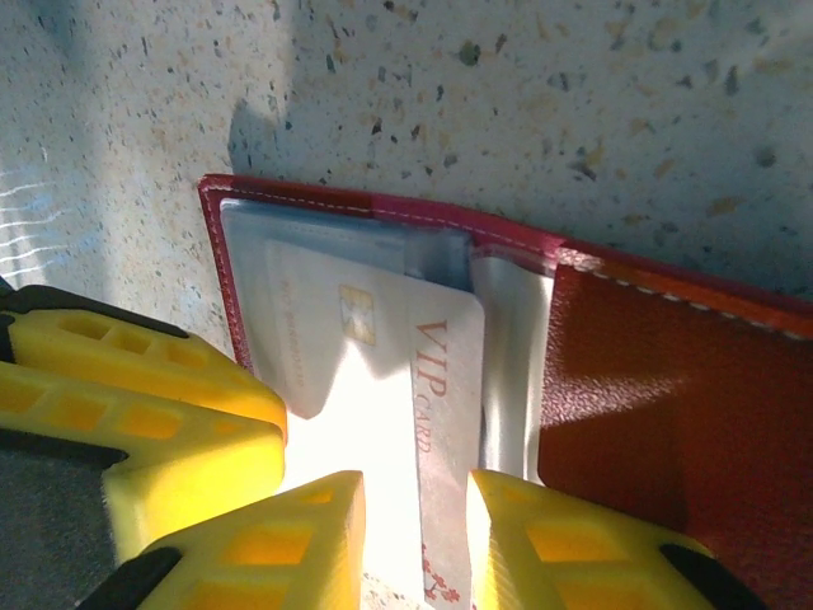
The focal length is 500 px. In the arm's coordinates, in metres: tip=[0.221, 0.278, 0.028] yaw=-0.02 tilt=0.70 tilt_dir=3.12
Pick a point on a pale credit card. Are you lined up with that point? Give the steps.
Pale credit card: pixel (381, 369)
Going straight down, the gripper lands at: (441, 471)
Error right in the picture ≈ -0.014 m
Error up in the picture ≈ 0.019 m
Picture right, in the arm's axes = (cos(yaw), sin(yaw)) = (cos(-0.02), sin(-0.02)) = (1.000, -0.020)
Picture up, in the arm's axes = (-sin(yaw), cos(yaw)) = (0.020, 1.000)
Move = error right · picture right + error up · picture up = -0.014 · (1.000, -0.020) + 0.019 · (0.020, 1.000) = (-0.014, 0.019) m
Goal = tip + move = (0.221, 0.278) + (-0.014, 0.019) = (0.207, 0.297) m
Distance to move = √((-0.014)² + 0.019²) = 0.024 m
Lined up (within 0.02 m)? 0.024 ≥ 0.02, so no
